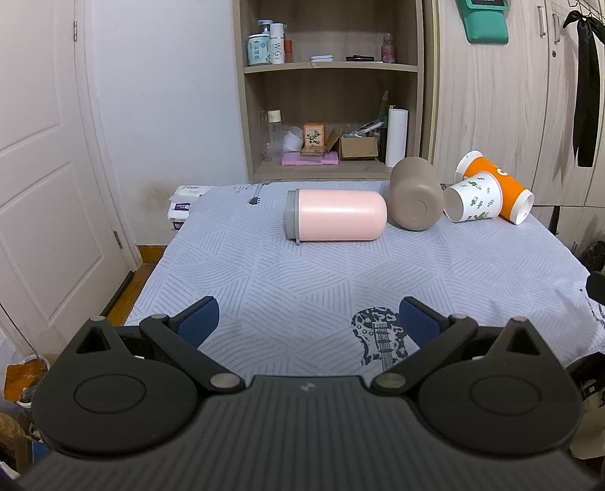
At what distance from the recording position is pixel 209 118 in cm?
105.0

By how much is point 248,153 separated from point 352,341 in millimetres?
683

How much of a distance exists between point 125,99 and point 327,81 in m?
0.92

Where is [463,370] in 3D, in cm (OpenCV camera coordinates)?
(3.9, 3.4, 5.6)

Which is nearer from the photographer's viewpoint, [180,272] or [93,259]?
[180,272]

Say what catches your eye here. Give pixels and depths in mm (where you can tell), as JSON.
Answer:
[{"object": "pink cup", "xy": [337, 215], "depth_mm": 318}, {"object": "orange paper cup", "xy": [512, 190], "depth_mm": 352}, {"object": "taupe cup", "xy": [416, 198], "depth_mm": 331}, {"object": "white door", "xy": [42, 170]}, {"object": "light blue patterned cloth", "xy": [303, 272], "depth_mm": 298}, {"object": "wooden shelf", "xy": [329, 94], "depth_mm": 920}]

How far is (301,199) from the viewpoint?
31.7cm

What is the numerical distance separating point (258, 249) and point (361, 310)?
14.8 centimetres

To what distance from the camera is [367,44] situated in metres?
0.81

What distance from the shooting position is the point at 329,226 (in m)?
0.32

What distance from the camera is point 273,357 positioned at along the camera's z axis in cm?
20.5

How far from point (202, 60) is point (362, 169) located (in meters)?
0.77

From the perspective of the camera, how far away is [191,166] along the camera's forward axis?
1172mm

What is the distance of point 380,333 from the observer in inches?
8.76

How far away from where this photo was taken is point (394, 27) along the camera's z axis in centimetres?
73.6

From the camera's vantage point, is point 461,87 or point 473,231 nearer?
point 473,231

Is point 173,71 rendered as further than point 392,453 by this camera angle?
Yes

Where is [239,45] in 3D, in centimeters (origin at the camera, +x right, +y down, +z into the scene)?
(-17.6, -49.8, 61.3)
